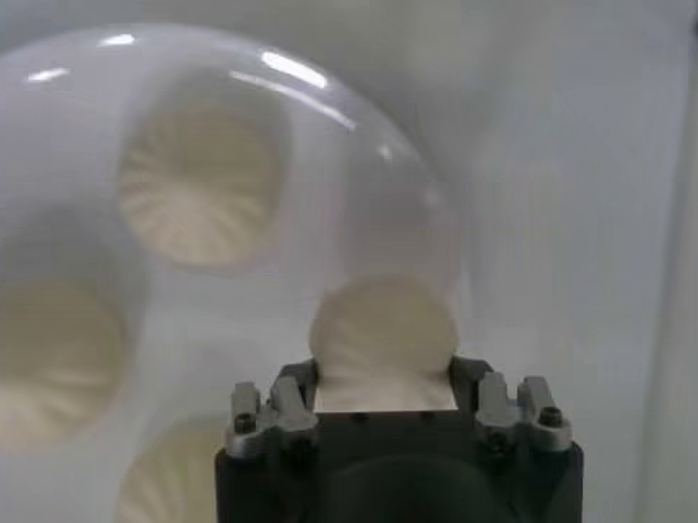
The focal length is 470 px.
Query: Is point <81, 158> further back in the scene than point <417, 475>? Yes or no?
Result: yes
Query: Find the difference in distance from the camera, point <656, 67> versus point <78, 95>.
Result: about 9 centimeters
Query: Depth of point <171, 56> from the viewer?
Result: about 24 centimeters
Query: Quick one: depth of point <421, 395>?
Result: about 22 centimeters
Query: How far away from the viewer does point <542, 493> sit?
Result: about 13 centimeters
Query: I'd like to know the distance between point <78, 95> and point <81, 158>.
Result: about 3 centimeters
Query: How far does point <417, 475> sit from point <656, 67>?
Result: about 34 centimeters
